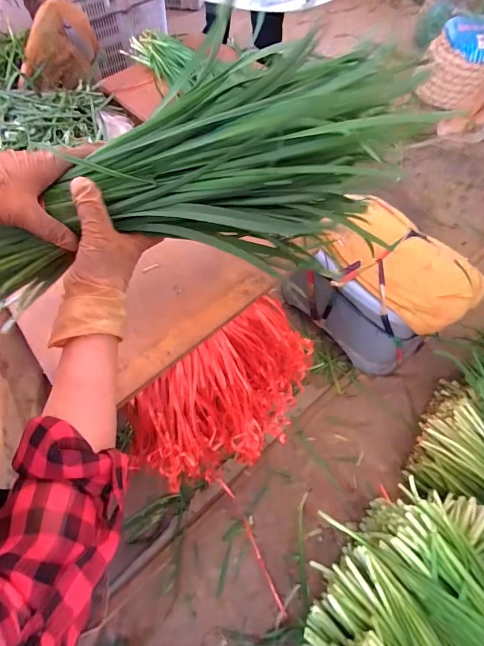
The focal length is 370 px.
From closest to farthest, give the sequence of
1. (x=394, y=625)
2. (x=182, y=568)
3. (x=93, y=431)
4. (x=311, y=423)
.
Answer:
(x=93, y=431) → (x=394, y=625) → (x=182, y=568) → (x=311, y=423)

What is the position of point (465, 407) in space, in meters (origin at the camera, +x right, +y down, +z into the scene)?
(0.381, 0.137, 0.689)

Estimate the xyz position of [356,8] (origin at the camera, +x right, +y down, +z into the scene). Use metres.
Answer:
(0.531, -1.456, 1.536)

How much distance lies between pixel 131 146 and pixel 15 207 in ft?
0.364

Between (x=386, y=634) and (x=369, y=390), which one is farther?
(x=369, y=390)

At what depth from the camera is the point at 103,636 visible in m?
0.657

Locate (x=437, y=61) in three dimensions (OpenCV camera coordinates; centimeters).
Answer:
(64.4, -87.0, 114.2)

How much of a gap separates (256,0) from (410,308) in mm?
1079

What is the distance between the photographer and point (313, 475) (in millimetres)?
779

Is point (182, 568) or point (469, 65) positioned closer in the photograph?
point (182, 568)

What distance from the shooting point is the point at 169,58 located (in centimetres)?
84.4

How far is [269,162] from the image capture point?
0.995 ft

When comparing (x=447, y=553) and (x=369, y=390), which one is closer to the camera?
(x=447, y=553)

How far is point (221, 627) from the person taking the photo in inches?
26.91

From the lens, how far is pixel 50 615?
22.0 cm

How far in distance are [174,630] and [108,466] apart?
559 millimetres

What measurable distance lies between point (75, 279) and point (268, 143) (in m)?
0.200

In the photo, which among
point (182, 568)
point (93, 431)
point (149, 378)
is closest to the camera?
point (93, 431)

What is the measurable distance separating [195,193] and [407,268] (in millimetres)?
569

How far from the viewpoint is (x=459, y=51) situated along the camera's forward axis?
107.4cm

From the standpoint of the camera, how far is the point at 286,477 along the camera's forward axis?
779 mm

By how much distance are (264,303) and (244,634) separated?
1.792 ft

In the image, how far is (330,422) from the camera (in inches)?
32.13
